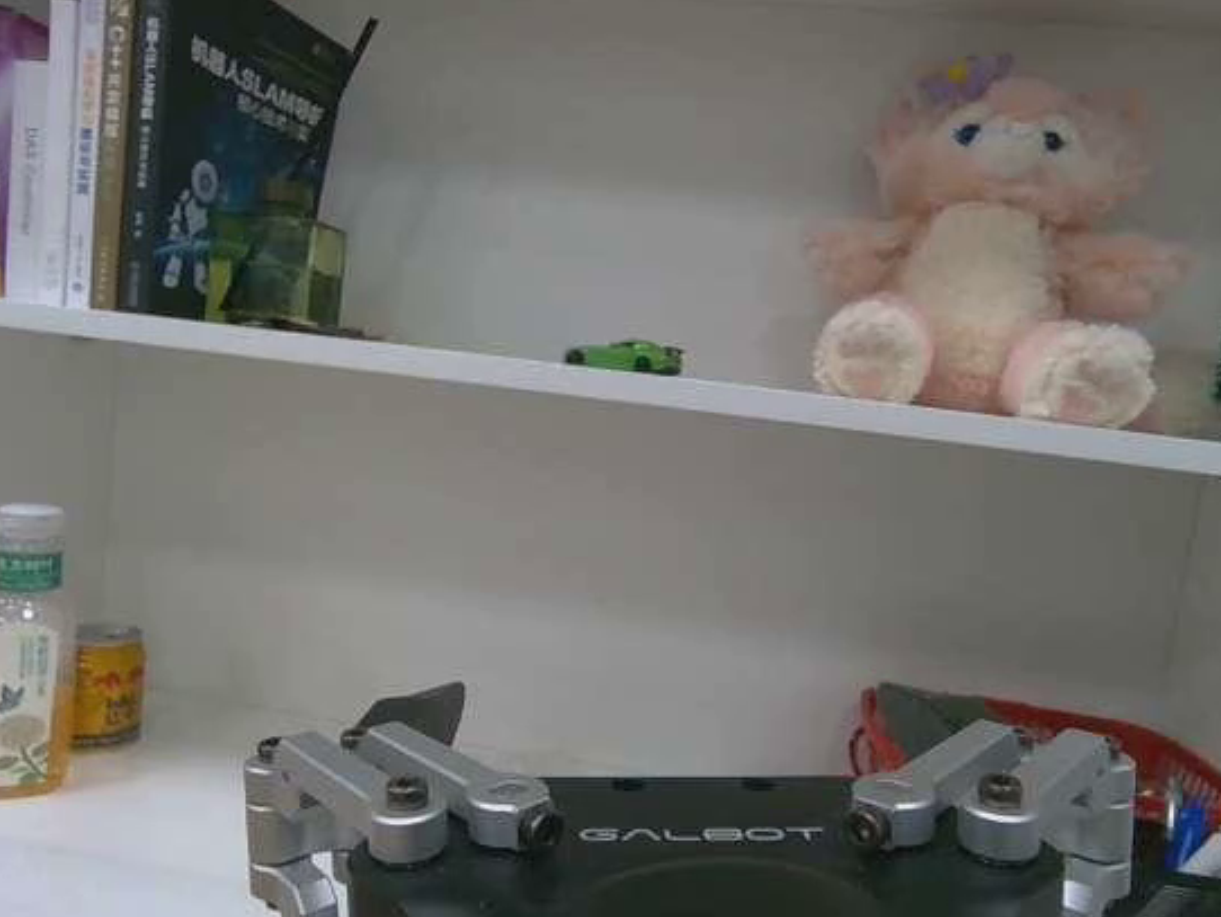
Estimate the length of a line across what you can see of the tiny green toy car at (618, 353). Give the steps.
Physical size ~ 7.8 cm
Edge pixels: (572, 348), (681, 361)
Apparent size = sqrt((681 - 572)**2 + (361 - 348)**2) = 110 px
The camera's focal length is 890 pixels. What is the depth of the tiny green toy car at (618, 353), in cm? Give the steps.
Depth = focal length * physical size / apparent size = 890 * 7.8 / 110 = 63.1 cm
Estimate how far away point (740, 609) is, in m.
0.77
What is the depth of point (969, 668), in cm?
75.3
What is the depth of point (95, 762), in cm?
68.5
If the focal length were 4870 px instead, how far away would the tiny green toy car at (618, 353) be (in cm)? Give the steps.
Depth = focal length * physical size / apparent size = 4870 * 7.8 / 110 = 345.3 cm
